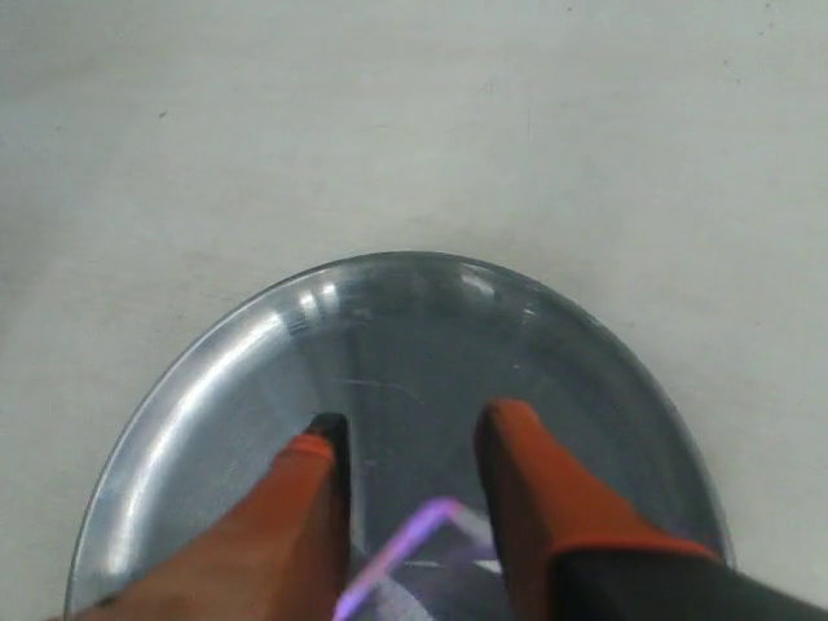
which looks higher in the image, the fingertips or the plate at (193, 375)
The plate at (193, 375) is higher in the image.
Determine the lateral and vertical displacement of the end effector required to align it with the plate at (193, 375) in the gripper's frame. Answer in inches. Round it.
The alignment correction needed for the plate at (193, 375) in gripper coordinates is 4 inches to the left and 3 inches down.
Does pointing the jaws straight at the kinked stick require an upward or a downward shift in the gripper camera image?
Pointing the TCP at the kinked stick means moving it in the image down.
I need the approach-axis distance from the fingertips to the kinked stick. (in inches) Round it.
In the gripper's forward direction, the gap from the tips to the kinked stick measures 4 inches.
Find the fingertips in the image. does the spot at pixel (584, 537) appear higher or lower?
In the image, the spot at pixel (584, 537) appears lower than the fingertips.
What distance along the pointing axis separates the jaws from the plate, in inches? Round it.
The approach depth from the fingertips to the plate is about 6 inches.
